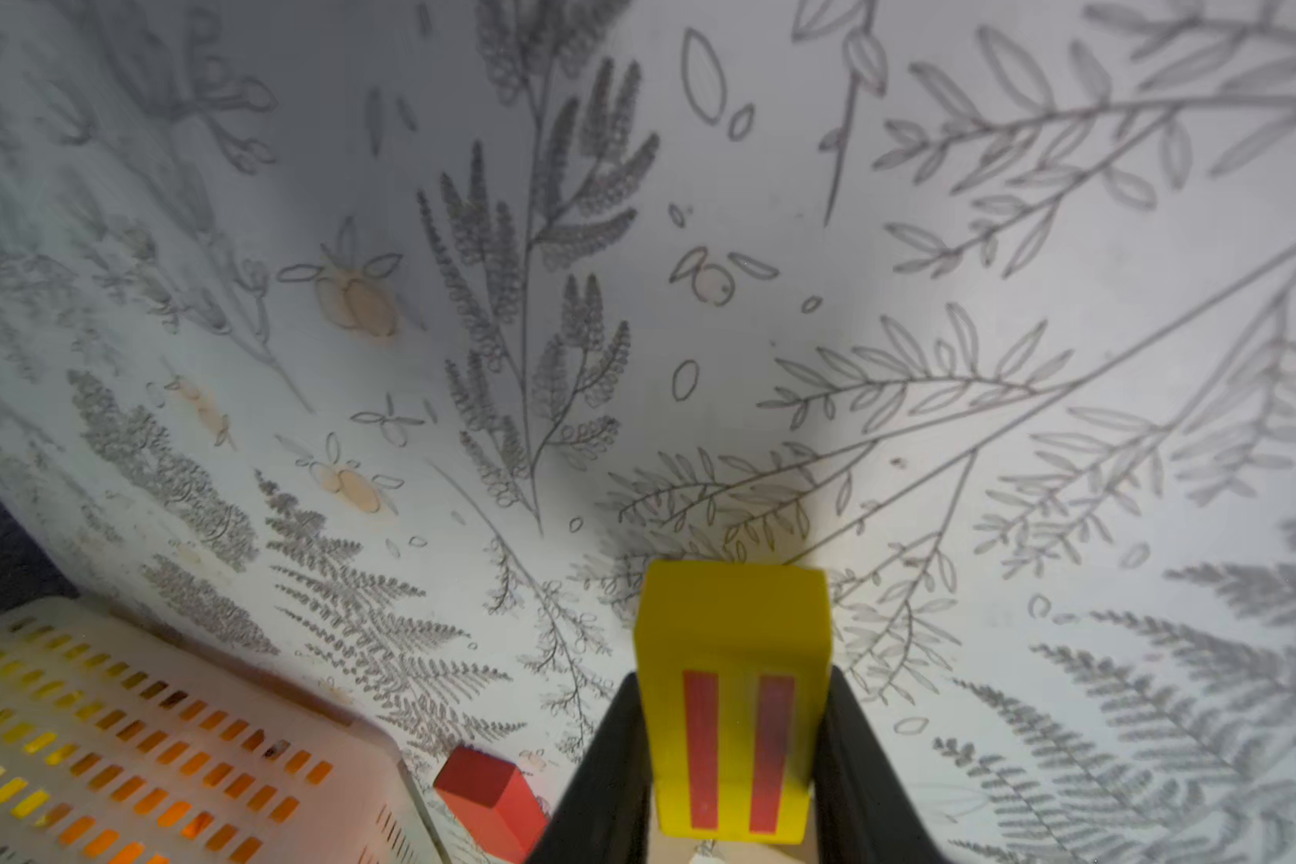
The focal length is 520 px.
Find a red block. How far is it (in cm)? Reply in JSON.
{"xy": [482, 788], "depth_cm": 20.0}
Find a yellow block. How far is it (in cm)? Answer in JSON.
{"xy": [731, 625], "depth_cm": 7.4}
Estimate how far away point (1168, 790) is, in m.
0.104
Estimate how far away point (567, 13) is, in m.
0.064
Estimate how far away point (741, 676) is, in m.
0.075
